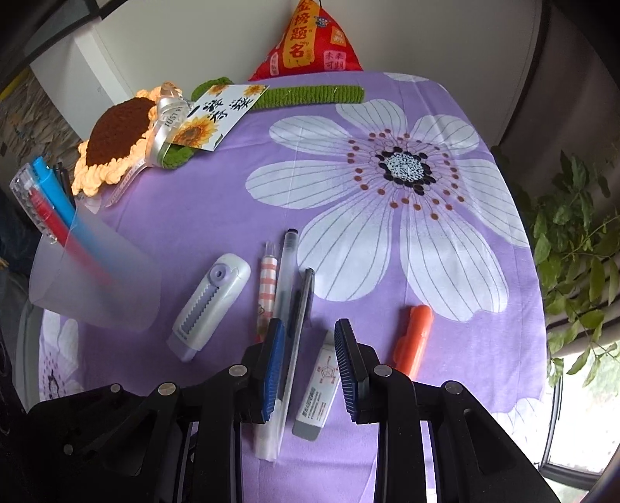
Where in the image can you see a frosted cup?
(96,279)

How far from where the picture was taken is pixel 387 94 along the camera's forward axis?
22.7 centimetres

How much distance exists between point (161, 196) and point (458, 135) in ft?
1.04

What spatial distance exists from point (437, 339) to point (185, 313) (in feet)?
0.53

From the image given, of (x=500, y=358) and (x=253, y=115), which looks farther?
(x=253, y=115)

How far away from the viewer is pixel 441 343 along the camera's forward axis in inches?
4.88

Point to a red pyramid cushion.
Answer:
(310, 43)

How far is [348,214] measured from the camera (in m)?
0.17

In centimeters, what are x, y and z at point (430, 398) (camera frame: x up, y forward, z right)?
(-4.6, 6.5, 4.2)

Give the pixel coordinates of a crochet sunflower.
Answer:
(116, 130)

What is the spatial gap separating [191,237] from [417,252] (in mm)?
173

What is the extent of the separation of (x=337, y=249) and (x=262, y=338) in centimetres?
7.4

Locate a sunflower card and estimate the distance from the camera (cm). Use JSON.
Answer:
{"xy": [217, 116], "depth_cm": 20.5}

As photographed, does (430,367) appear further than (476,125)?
No

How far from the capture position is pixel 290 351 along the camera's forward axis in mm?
131

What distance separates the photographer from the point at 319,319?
14.1 cm

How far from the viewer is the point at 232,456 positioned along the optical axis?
0.04 m

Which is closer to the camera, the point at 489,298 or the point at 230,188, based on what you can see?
the point at 489,298

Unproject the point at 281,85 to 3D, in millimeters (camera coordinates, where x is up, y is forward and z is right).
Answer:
(244, 257, -35)

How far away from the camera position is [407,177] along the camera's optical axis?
17.5 cm

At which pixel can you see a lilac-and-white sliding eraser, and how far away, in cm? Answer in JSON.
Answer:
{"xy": [210, 305], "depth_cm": 13.9}

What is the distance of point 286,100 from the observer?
0.723ft

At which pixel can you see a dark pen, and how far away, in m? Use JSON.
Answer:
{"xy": [303, 297], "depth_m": 0.142}
